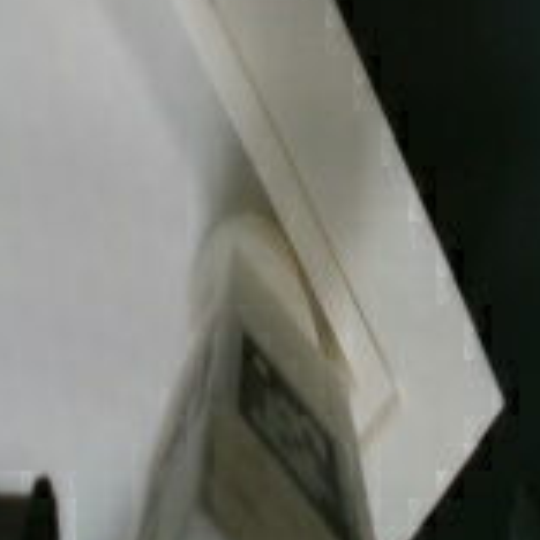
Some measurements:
Farther one, the leg near 289,434 or the white panel near 29,174? Answer: the white panel
Estimate the true distance between the white panel near 29,174 and the leg near 289,434. Answer: 92 millimeters
Estimate, in the real 3D scene, the distance from the point at 77,244 to the point at 327,510. Answer: 93 millimeters
Camera-to-point at 469,264 range? Answer: 167 millimeters
How far is the point at 455,462 to the point at 32,455? Answer: 118 millimeters
The point at 327,510 is how far from the camera? Answer: 83 millimeters
If you measured straight from the point at 465,524 to the point at 278,385 with a ruler, what would you get? Answer: 113 millimeters
From where the camera is, is the point at 77,244 the more distant one compared to the point at 465,524? (yes/no) Answer: no
